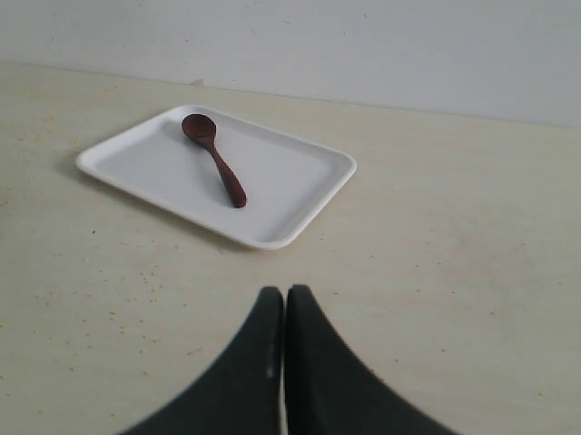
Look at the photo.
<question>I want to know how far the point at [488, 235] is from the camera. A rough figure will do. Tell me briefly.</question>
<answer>From the lens, the point at [488, 235] is about 43 centimetres away.</answer>
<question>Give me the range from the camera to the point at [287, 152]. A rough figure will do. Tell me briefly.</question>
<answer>Measured from the camera, the point at [287, 152] is 54 centimetres away.</answer>
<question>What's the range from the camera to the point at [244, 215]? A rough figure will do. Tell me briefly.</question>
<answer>The distance from the camera to the point at [244, 215] is 43 centimetres.</answer>
